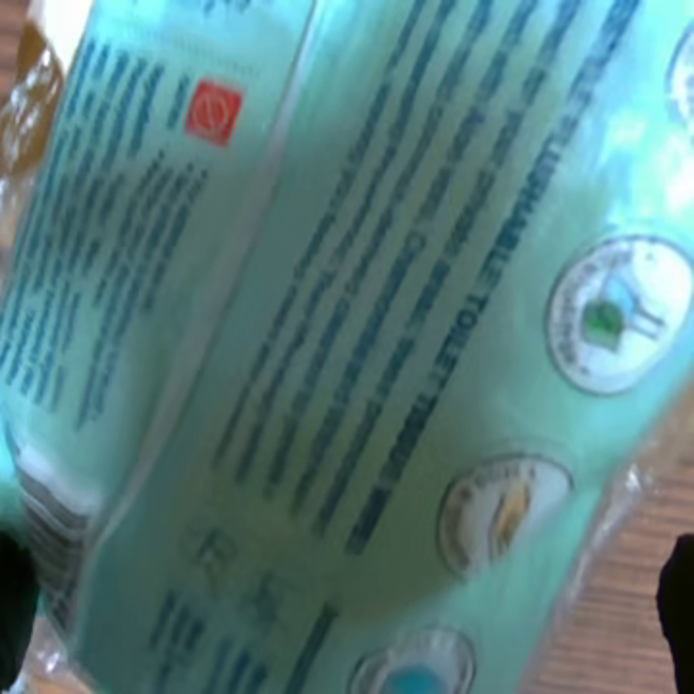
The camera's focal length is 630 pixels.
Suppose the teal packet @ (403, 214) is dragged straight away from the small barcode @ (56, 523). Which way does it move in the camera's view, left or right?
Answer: right
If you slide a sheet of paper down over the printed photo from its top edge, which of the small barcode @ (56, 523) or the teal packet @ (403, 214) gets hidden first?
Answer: the teal packet
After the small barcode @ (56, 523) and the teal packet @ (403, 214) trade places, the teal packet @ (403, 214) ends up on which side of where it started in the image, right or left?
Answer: left
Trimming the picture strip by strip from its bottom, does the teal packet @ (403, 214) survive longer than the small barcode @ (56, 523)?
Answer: yes
